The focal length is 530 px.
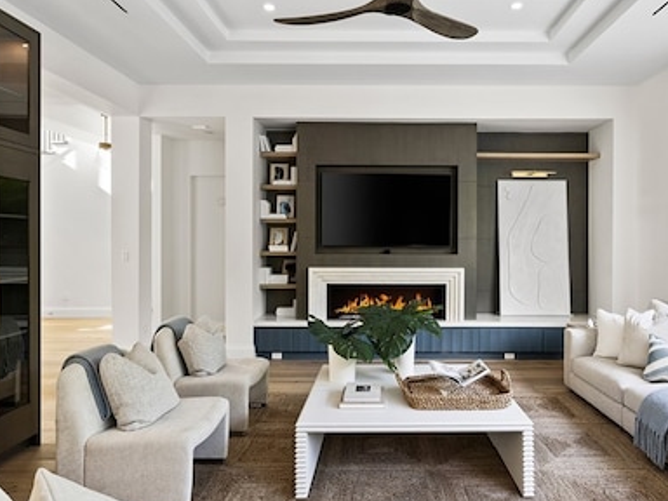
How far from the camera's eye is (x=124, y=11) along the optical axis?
3.93 m

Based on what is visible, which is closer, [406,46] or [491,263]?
[406,46]

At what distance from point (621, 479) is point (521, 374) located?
220 cm

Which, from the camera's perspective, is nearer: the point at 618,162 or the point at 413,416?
the point at 413,416

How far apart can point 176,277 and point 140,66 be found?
307 centimetres

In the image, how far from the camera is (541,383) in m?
4.57

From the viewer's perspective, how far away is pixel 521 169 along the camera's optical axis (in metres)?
6.04

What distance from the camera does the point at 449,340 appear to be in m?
5.62

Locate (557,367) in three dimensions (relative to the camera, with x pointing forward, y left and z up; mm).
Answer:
(5145, -2257, -1184)

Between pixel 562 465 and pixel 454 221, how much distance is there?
3217 millimetres

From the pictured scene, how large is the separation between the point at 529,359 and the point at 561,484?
300 cm

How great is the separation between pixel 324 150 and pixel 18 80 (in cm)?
298

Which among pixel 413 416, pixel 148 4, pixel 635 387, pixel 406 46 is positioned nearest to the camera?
pixel 413 416

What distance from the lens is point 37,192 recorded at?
3600 mm

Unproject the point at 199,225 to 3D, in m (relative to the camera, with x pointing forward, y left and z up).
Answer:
(7.52, 1.80, 0.34)

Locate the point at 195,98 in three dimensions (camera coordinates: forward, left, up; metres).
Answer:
(5.81, 1.42, 1.60)

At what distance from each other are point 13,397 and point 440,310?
3876 mm

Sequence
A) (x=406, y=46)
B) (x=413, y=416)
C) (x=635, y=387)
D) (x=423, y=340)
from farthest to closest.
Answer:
(x=423, y=340) → (x=406, y=46) → (x=635, y=387) → (x=413, y=416)

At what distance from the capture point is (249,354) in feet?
18.8

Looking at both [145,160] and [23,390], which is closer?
[23,390]

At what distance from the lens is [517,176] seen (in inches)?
236

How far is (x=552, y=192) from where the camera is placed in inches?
233

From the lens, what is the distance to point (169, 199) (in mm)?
7441
